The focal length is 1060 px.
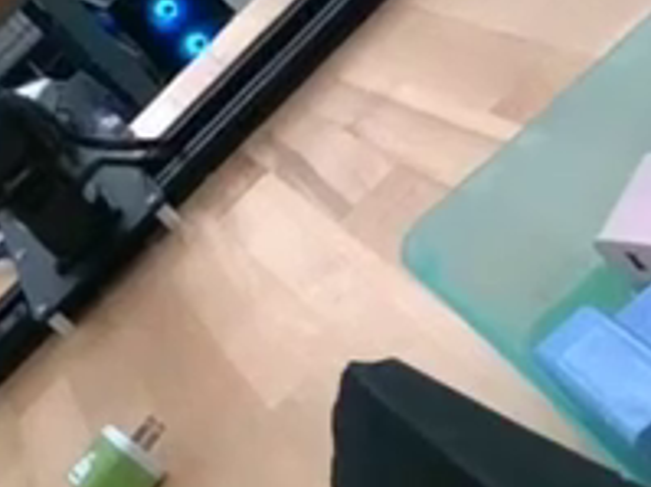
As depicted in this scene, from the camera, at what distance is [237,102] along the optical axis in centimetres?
75.0

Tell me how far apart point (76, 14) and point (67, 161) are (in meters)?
1.79

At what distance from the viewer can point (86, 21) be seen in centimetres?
243.4

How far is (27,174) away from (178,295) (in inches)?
5.41

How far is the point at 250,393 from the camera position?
21.68 inches

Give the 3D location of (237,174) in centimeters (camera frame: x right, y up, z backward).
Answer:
(-6.1, 4.6, -71.8)

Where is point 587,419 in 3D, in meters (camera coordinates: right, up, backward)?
(0.080, -0.057, -0.376)

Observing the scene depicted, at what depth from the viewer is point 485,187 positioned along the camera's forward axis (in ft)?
1.46

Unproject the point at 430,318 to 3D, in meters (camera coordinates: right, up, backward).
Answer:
(0.044, -0.034, -0.508)

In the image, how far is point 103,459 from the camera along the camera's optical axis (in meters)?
0.54

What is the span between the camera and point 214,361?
59.2 centimetres

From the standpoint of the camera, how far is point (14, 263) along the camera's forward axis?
0.77 m

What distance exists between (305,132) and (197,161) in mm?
88

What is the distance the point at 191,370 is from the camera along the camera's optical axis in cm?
59.8

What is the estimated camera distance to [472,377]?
468mm
